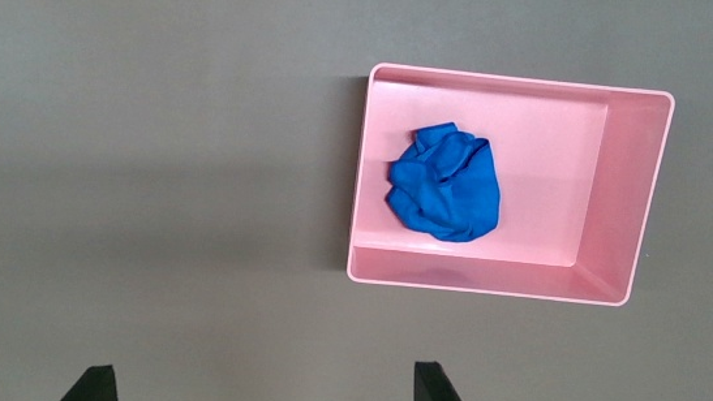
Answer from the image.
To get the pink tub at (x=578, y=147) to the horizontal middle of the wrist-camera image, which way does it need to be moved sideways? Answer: Left.
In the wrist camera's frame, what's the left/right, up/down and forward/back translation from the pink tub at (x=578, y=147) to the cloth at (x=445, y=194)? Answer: 0.172 m left; 0.059 m down; 0.014 m back.
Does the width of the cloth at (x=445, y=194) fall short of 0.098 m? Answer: No.
